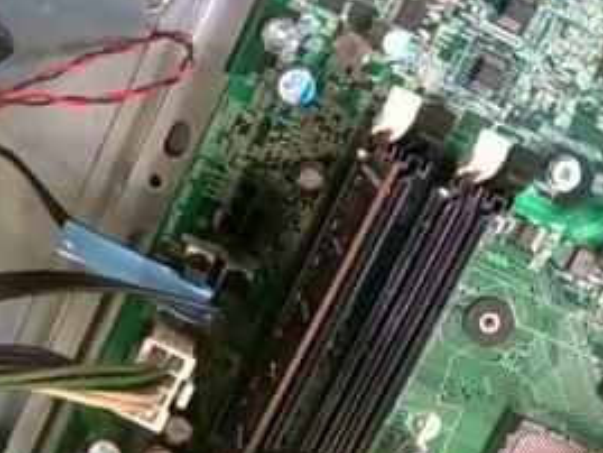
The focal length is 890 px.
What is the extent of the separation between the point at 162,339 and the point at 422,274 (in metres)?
0.06

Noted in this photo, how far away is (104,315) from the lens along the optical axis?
211 millimetres

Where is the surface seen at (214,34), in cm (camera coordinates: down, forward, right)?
(-4.5, 20.5, -2.1)

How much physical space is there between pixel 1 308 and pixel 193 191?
56 mm

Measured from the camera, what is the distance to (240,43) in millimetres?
205

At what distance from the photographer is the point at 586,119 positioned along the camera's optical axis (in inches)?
8.11

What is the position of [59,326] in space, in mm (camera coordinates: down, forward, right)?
(24, 212, -59)

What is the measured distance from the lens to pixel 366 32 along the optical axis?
0.20 m

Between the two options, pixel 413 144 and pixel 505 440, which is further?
pixel 505 440

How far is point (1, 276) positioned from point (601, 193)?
135 millimetres

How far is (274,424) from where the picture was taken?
0.21 meters

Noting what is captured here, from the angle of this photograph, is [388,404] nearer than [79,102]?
No

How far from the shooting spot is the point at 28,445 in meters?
0.22

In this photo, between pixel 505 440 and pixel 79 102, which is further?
pixel 505 440

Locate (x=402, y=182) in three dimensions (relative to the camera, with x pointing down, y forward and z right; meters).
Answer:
(-0.010, 0.198, 0.022)

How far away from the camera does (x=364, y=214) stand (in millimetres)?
194

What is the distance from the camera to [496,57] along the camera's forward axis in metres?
0.20

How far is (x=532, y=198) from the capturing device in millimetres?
209

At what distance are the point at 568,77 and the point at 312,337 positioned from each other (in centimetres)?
8.2

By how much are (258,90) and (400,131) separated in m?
0.04

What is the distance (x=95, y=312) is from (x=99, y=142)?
0.134 feet
